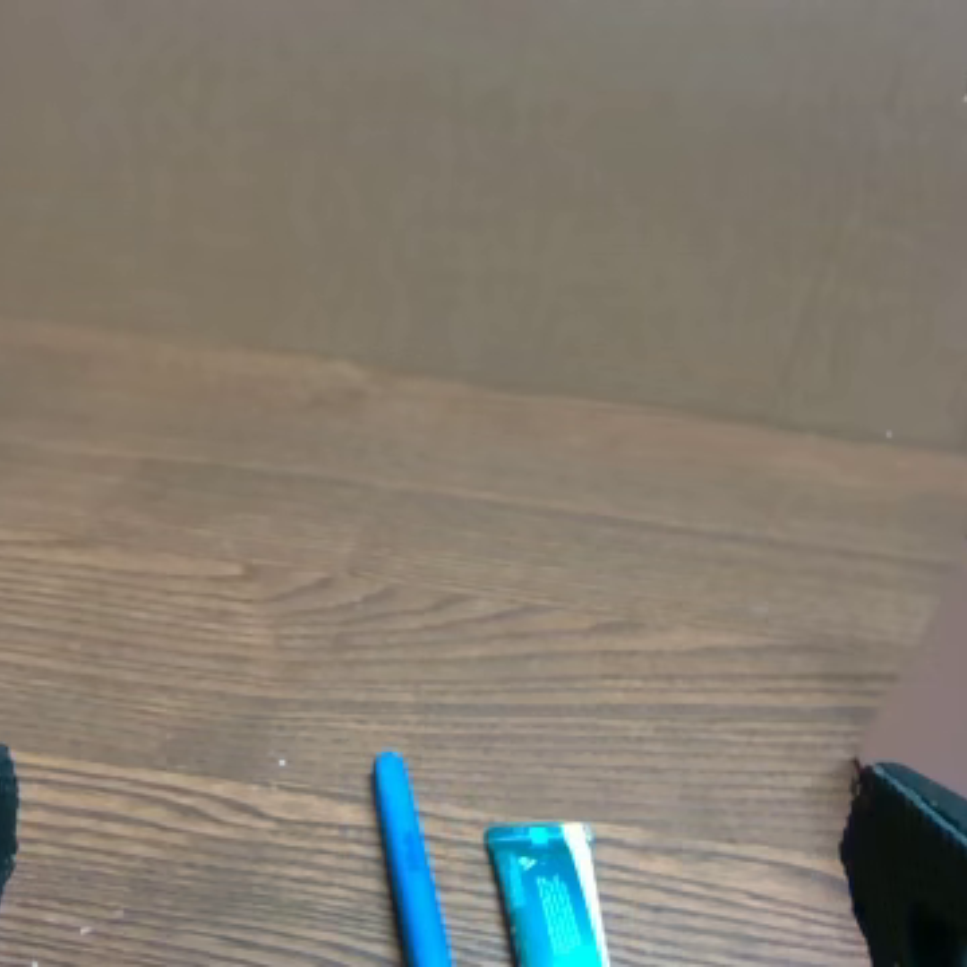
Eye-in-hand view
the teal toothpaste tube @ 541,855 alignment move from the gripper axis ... Right 3.7 cm; down 15.4 cm.
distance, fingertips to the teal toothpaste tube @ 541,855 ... 20.2 cm.
